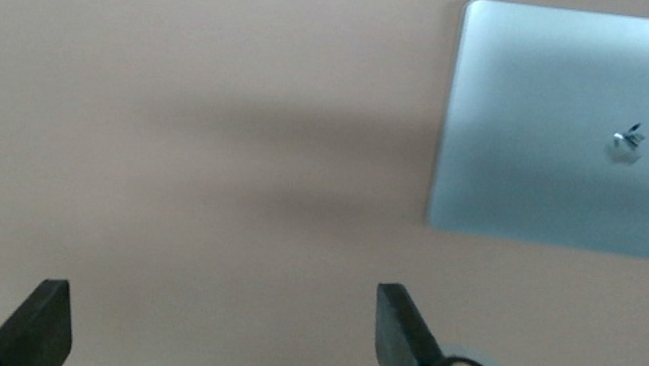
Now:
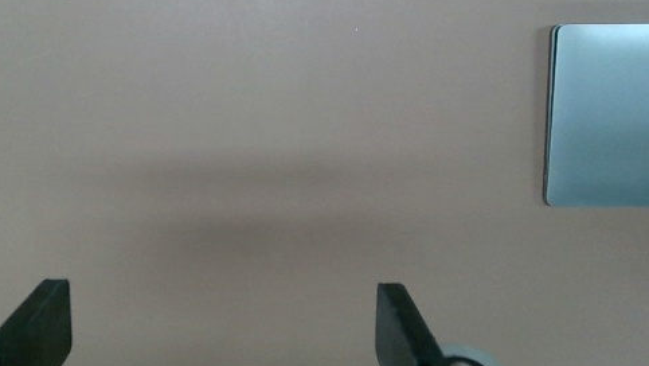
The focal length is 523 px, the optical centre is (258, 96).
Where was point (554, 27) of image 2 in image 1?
[466, 2]
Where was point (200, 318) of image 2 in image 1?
[5, 295]
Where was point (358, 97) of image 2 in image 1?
[205, 61]
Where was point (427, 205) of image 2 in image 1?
[280, 204]
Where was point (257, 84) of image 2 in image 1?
[84, 29]
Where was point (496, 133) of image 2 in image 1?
[375, 129]
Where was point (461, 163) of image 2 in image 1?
[327, 159]
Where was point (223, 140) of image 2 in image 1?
[40, 93]
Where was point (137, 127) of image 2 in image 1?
out of view
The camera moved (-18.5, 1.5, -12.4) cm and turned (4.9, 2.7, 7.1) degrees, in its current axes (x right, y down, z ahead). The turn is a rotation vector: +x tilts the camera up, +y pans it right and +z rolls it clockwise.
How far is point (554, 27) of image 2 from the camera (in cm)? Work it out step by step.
Match in image 1: (466, 2)
Lens distortion: small
Without the rotation = (466, 2) rotated by (-4.9, -2.7, -7.1) degrees = (425, 26)
Disparity in x = 425 - 554 = -129 px
Pixels from centre = 425 - 258 = 167 px
Depth = (focal length * move right - pixels from centre * move ahead) / disparity = (523 * (-18.5) - 167 * (-12.4)) / (-129) = (-9675.5 - (-2070.8)) / (-129) = -7604.7 / (-129) = 59.0 cm
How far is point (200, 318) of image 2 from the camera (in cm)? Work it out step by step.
Match in image 1: (5, 295)
Lens distortion: small
Without the rotation = (5, 295) rotated by (-4.9, -2.7, -7.1) degrees = (-6, 387)
Disparity in x = -6 - 200 = -206 px
Pixels from centre = -6 - 258 = -264 px
Depth = (focal length * move right - pixels from centre * move ahead) / disparity = (523 * (-18.5) - (-264) * (-12.4)) / (-206) = (-9675.5 - 3273.6) / (-206) = -12949.1 / (-206) = 62.9 cm
